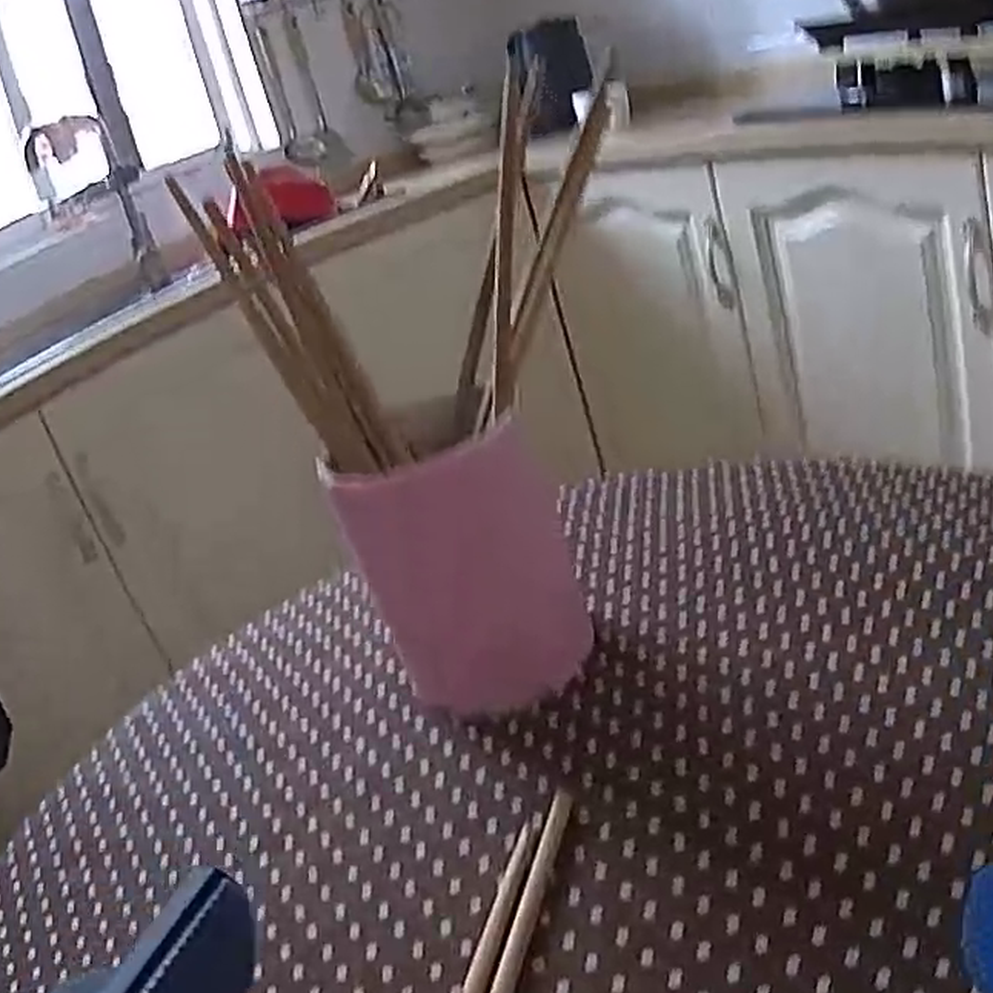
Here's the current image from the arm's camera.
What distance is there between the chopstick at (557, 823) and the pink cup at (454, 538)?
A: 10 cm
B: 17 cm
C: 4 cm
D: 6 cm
A
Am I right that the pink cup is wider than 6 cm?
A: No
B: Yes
B
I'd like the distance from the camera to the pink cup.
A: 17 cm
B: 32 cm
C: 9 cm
B
